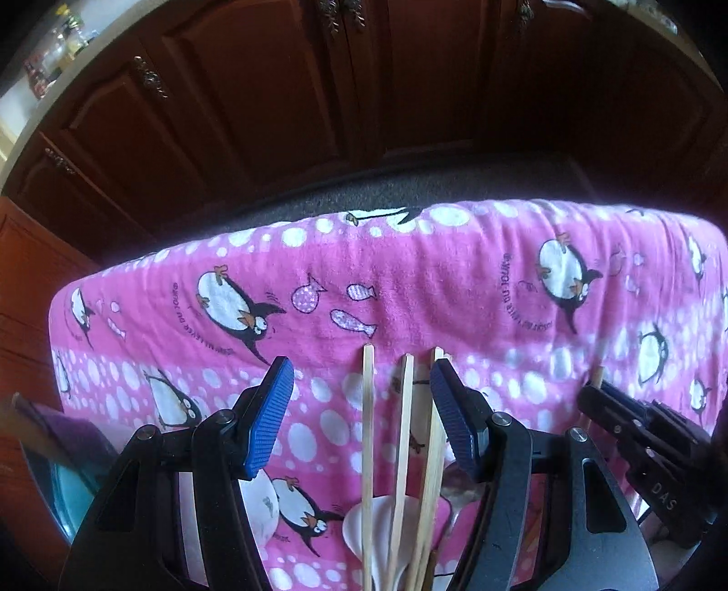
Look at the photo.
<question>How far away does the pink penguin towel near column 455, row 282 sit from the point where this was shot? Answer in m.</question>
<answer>0.134 m</answer>
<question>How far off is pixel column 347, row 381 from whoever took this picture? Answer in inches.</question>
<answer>6.2 in</answer>
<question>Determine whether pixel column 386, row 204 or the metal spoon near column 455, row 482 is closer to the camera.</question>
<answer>the metal spoon near column 455, row 482</answer>
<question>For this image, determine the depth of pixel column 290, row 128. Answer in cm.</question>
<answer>59.7 cm</answer>
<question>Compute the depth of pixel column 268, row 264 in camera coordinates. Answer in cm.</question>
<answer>14.1 cm</answer>
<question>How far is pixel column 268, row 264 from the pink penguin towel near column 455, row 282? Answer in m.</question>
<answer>0.096 m</answer>
